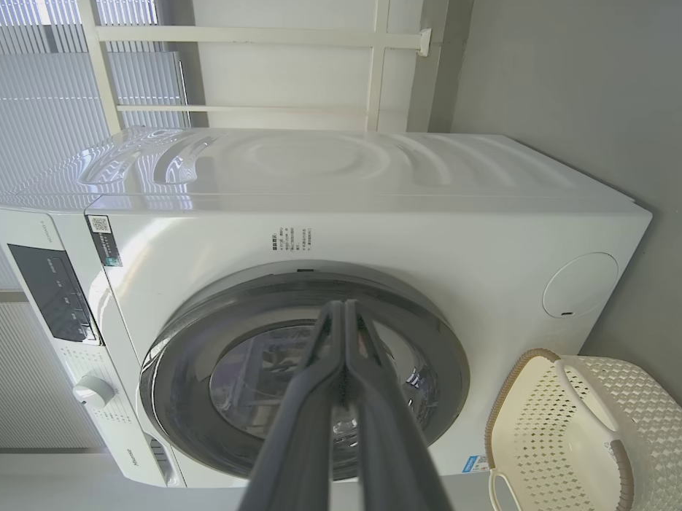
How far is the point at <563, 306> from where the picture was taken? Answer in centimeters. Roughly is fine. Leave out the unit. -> 50
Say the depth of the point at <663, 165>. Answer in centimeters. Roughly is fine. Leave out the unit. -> 44
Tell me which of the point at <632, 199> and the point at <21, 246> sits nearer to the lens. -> point at <21, 246>
